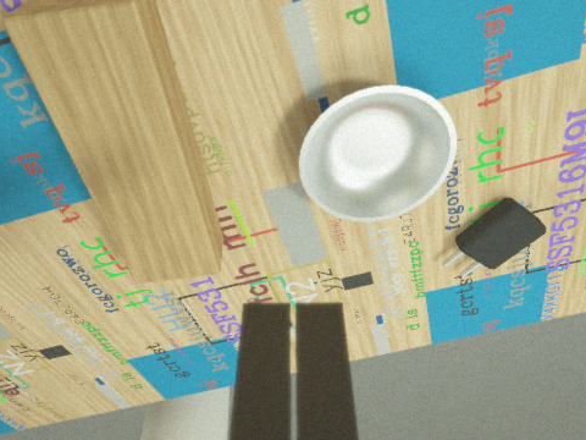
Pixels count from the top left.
1. What is the direct line distance between the bowl located at 377,153 and the charger located at 497,236, in cm?
It's about 9.9 centimetres.
2. please estimate depth for the bowl located at 377,153
(in cm)
The camera is 24.0 centimetres from the bowl located at 377,153.
3. Distance between the block located at 125,128 and the surface at 425,317 please
(in cm)
Somewhere around 26.6 centimetres.
4. How far is the charger located at 497,236 from me, looking through this camera, in cm?
About 27.1 centimetres from the camera.
5. Determine the distance from the surface at 397,182 to the surface at 77,232. (in cm)
Roughly 19.8 centimetres in a straight line.
